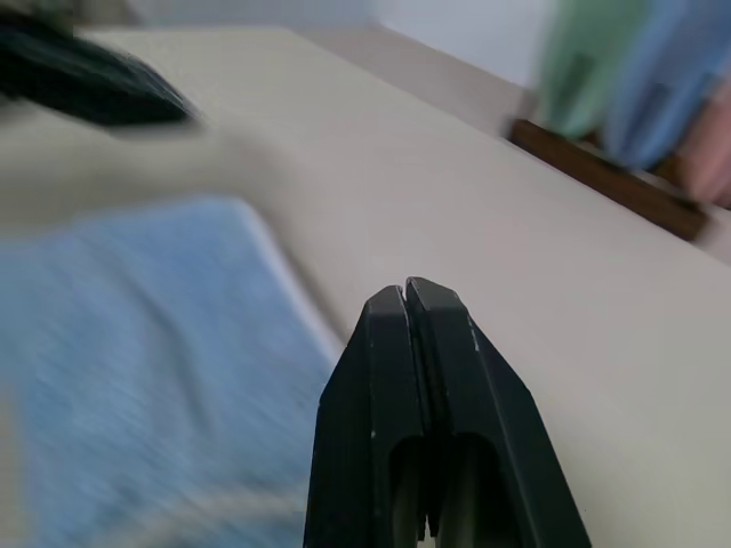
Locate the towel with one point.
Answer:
(150, 331)

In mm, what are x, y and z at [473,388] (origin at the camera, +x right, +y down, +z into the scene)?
(16, 16, 63)

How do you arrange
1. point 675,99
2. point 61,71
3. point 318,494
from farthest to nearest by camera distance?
point 675,99 > point 61,71 > point 318,494

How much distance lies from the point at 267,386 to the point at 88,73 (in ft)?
0.460

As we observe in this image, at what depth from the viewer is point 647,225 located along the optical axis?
394mm

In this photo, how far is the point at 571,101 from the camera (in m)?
0.427

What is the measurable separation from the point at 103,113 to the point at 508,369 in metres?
0.181

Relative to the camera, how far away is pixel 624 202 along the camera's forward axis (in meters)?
0.406

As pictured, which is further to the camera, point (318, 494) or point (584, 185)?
point (584, 185)

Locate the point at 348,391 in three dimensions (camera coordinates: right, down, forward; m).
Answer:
(-0.002, 0.017, 0.066)

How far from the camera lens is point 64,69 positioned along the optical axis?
165 millimetres

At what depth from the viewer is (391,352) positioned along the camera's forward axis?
6.9cm

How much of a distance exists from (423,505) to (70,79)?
188mm

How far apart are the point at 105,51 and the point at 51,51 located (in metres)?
0.019

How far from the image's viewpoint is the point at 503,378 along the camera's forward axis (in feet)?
0.217

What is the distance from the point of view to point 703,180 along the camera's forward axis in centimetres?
37.0

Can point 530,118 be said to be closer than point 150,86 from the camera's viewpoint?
No

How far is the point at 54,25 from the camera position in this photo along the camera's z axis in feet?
0.578
